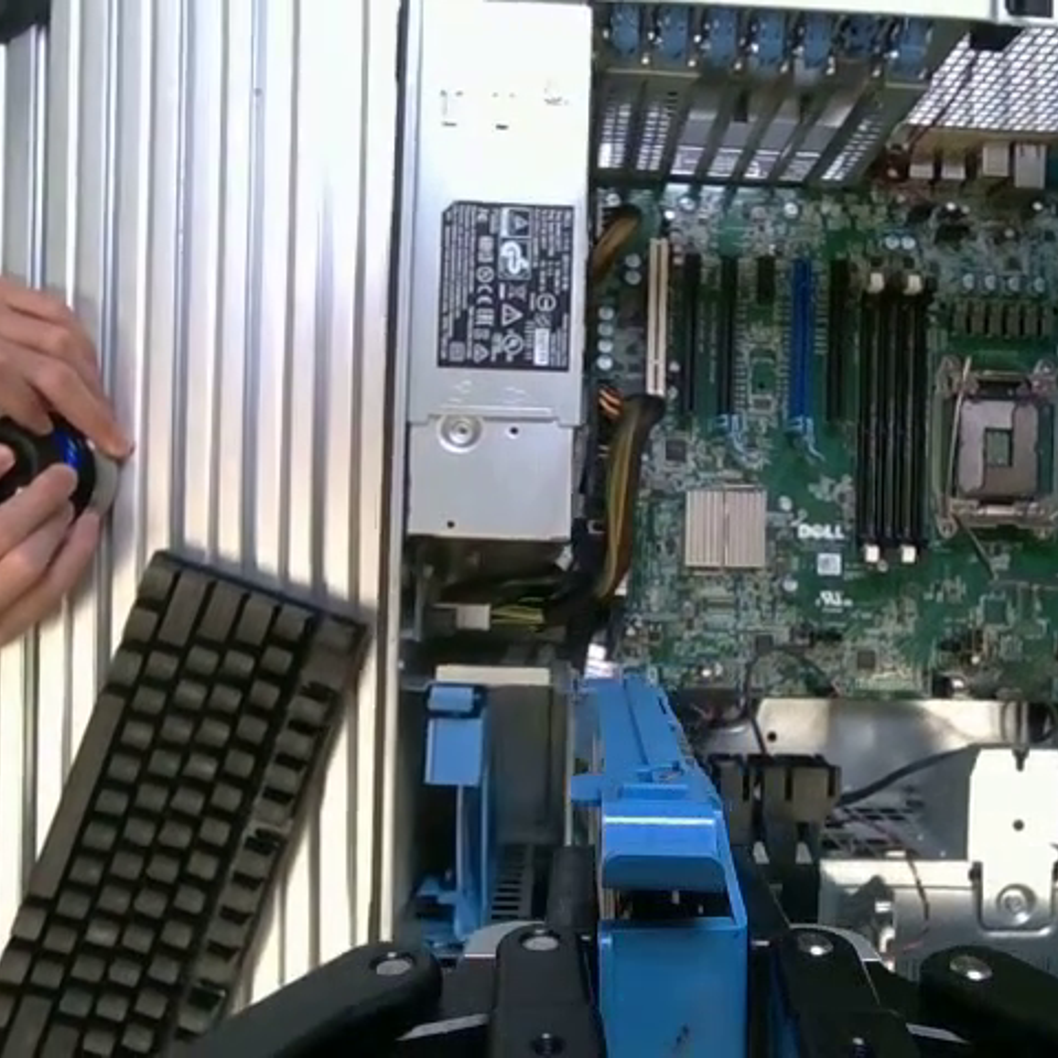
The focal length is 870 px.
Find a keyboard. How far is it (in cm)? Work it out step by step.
Pixel: (157, 814)
Edge pixels: (61, 800), (271, 880)
Size in the image = √((271 − 61)² + (880 − 800)²) = 225 px
Real size ≈ 12.0 cm
Distance = focal length × real size ÷ size in the image = 870 × 12.0 ÷ 225 = 46.4 cm
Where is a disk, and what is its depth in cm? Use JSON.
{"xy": [660, 869], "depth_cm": 12.2}
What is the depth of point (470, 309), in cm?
33.1
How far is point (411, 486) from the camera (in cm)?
33.2
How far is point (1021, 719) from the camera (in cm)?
50.0
